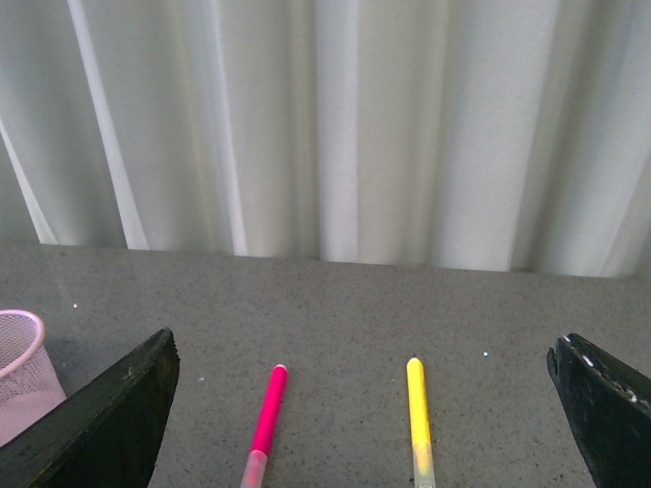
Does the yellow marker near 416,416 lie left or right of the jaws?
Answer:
Right
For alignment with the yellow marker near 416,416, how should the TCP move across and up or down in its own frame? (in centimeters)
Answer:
8.0 cm to the right / 28.4 cm down
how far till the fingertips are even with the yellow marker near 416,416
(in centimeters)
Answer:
Roughly 22.2 cm
